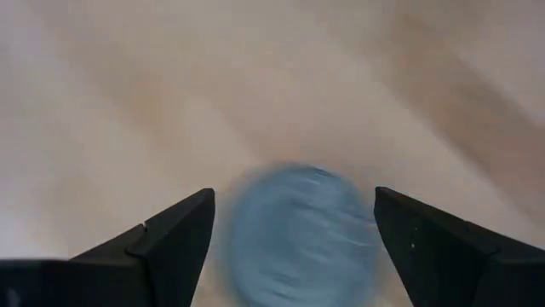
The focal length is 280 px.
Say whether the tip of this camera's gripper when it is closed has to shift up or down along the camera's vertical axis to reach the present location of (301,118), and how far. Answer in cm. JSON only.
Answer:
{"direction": "up", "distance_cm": 4.1}

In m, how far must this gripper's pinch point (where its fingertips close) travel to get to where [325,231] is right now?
0.069

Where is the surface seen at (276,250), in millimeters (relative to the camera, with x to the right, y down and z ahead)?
(3, 60, 170)

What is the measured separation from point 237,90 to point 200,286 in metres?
0.130

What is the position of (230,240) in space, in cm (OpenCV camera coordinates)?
(-2.6, 5.5, 17.5)

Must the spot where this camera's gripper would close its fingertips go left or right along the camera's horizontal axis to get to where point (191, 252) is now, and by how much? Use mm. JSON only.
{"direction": "left", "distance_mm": 35}

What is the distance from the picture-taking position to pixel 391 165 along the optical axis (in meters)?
0.171

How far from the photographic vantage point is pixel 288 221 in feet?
0.560

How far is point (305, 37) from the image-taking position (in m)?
0.187

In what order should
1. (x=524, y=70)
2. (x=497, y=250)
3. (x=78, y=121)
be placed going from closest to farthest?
(x=497, y=250) → (x=524, y=70) → (x=78, y=121)

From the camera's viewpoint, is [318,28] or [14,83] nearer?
[318,28]

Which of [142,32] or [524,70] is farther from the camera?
[142,32]

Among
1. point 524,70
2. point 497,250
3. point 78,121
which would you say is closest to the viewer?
point 497,250

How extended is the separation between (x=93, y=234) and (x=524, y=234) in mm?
270

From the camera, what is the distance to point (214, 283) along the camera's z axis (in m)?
0.174

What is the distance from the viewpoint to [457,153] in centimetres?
16.8

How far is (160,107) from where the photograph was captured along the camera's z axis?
0.631ft

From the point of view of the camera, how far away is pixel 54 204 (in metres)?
0.192

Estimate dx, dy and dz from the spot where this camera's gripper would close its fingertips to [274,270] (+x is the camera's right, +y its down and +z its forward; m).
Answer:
(-0.008, 0.054, 0.060)

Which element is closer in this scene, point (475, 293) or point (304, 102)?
point (475, 293)

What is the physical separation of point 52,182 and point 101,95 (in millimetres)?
71

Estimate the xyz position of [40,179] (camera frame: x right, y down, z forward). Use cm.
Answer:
(-16.5, 1.9, 19.6)

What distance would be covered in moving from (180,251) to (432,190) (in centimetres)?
15.3

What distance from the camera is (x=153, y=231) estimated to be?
0.069 meters

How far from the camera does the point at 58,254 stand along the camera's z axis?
0.616 ft

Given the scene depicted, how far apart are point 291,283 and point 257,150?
0.278 ft

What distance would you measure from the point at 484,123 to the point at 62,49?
29.8 centimetres
